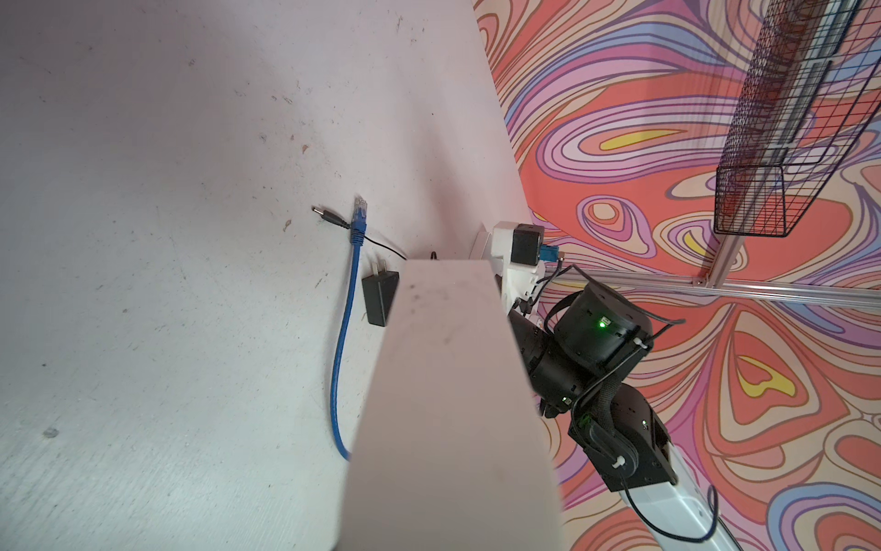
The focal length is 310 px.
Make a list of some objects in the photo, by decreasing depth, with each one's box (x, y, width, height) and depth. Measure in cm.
1. black power adapter: [362, 270, 37, 56], 32.3 cm
2. blue ethernet cable: [312, 198, 55, 263], 31.7 cm

